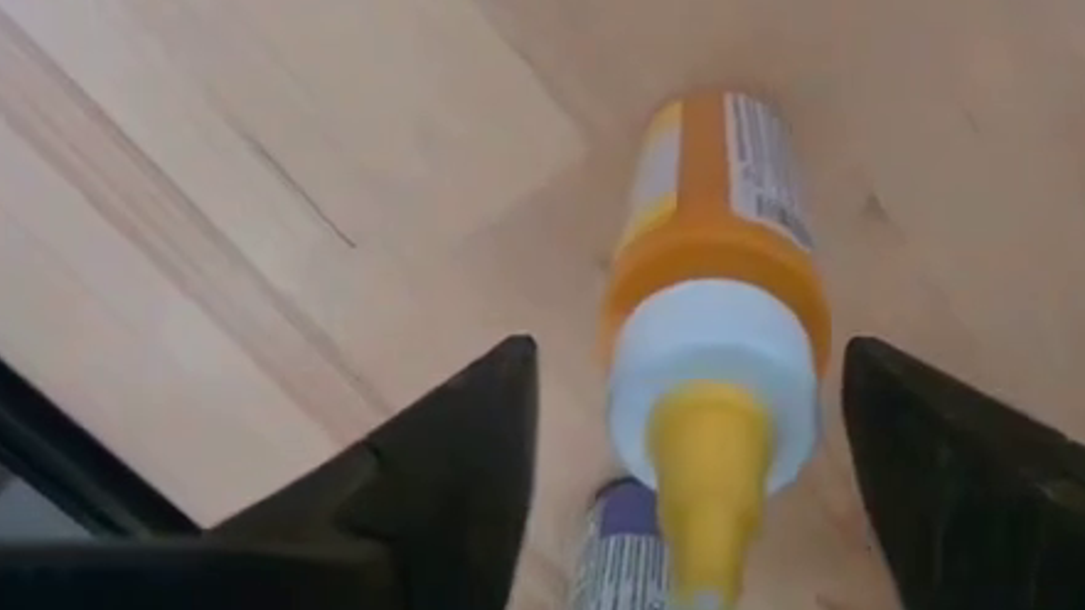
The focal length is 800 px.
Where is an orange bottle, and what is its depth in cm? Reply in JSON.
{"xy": [714, 303], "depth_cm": 10.2}
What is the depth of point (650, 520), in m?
0.214
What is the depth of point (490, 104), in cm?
18.4
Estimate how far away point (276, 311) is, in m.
0.215
